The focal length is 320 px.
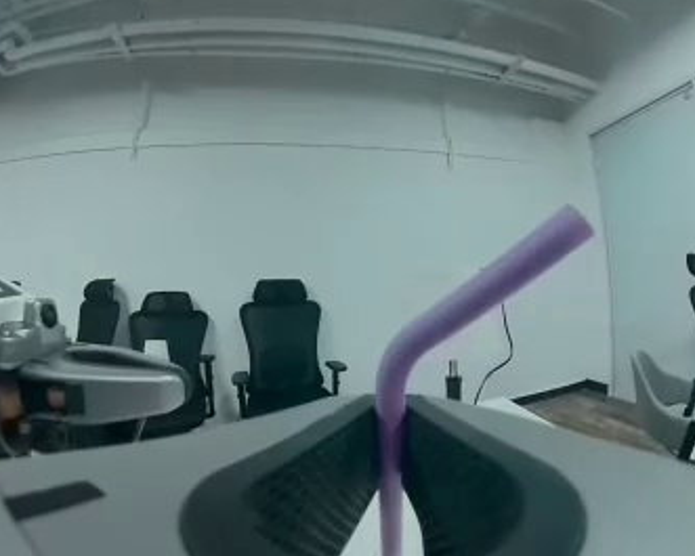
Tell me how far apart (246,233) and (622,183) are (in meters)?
3.093

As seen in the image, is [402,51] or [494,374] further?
[494,374]

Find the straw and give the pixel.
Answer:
[393,506]

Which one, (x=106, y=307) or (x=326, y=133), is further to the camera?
(x=326, y=133)

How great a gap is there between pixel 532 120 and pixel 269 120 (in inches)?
96.89

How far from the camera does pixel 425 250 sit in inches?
93.16

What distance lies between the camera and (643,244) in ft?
6.141

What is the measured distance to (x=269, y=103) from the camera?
2.330 metres

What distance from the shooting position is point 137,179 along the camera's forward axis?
2.206m

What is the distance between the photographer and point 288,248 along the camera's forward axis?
89.82 inches

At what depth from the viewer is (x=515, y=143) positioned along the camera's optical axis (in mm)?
2502

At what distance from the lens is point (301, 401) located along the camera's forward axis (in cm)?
184.1

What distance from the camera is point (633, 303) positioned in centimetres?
201.2

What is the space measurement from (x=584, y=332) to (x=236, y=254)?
3048mm

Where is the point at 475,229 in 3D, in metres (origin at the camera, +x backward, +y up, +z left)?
(-2.409, 0.386, -1.035)

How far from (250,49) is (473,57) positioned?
1.682m

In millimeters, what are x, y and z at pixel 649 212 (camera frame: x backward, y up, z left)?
(-1773, 467, -2342)
